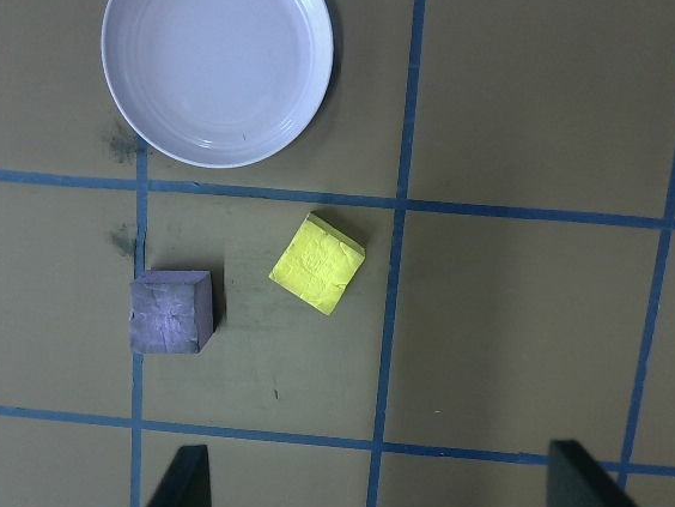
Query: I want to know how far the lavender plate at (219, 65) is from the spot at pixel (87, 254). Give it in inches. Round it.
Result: Approximately 9 inches.
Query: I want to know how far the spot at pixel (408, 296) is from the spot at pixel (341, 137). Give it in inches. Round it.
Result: Approximately 6 inches.
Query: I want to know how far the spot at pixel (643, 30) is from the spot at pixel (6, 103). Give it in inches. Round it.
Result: Approximately 23 inches.
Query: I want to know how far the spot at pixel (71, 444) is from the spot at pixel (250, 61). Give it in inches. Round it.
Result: Approximately 17 inches.
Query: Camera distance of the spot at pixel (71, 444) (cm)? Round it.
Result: Roughly 56 centimeters from the viewpoint.
